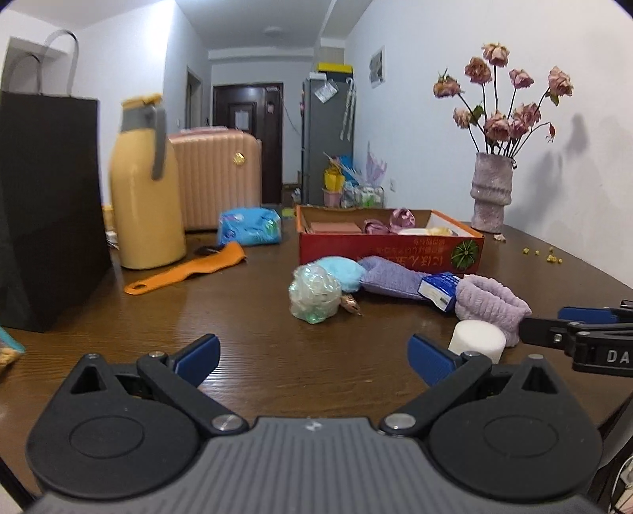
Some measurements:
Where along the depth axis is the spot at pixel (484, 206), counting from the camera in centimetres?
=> 75.7 cm
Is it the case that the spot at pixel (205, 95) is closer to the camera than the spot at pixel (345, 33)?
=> no
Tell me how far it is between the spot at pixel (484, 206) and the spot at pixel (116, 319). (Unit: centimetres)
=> 90.7 cm
